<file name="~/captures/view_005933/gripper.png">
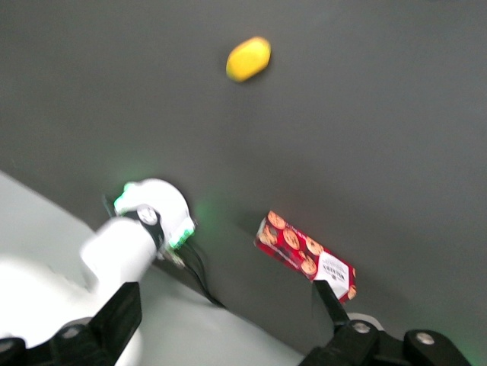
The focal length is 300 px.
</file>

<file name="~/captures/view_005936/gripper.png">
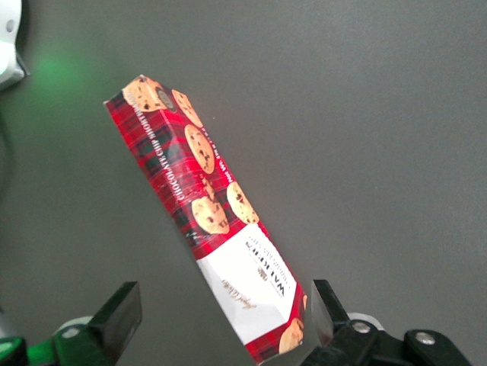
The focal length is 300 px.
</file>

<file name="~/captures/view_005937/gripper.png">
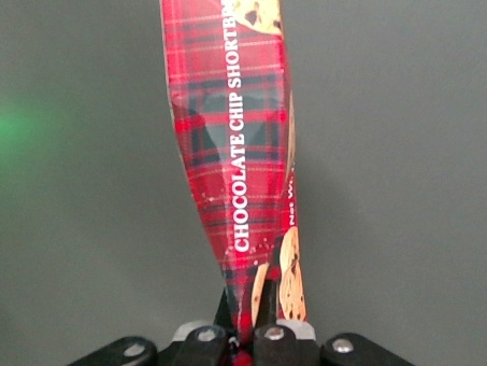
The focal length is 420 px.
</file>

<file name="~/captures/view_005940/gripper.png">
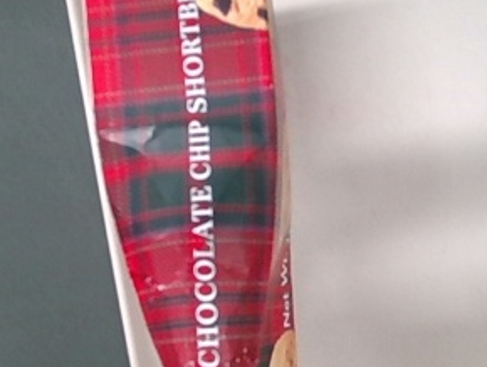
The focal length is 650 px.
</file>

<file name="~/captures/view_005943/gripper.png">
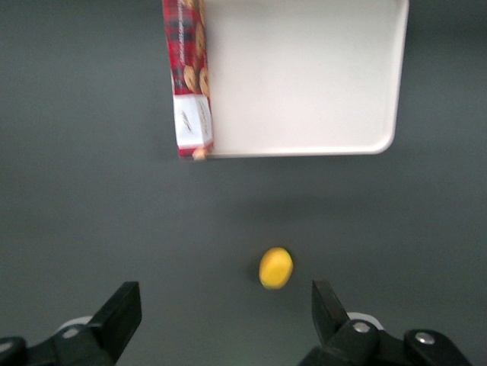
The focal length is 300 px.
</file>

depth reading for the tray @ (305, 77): 0.487 metres
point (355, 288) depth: 0.598 metres
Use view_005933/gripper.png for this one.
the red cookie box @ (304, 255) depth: 0.627 metres
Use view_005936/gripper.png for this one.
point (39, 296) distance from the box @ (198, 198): 0.283 metres
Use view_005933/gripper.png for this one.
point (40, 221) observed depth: 0.777 metres
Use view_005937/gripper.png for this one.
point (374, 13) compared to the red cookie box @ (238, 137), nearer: The red cookie box @ (238, 137)
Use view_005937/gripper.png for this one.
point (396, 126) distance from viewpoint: 0.313 metres
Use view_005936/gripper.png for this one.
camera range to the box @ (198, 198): 0.218 metres
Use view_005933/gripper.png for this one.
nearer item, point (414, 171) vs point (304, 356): Point (414, 171)
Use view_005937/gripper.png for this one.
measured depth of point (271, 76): 0.122 metres
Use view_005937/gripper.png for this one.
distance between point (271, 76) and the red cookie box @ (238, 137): 0.020 metres
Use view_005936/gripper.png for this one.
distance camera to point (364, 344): 0.094 metres
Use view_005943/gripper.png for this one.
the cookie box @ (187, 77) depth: 0.417 metres
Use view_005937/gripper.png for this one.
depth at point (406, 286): 0.326 metres
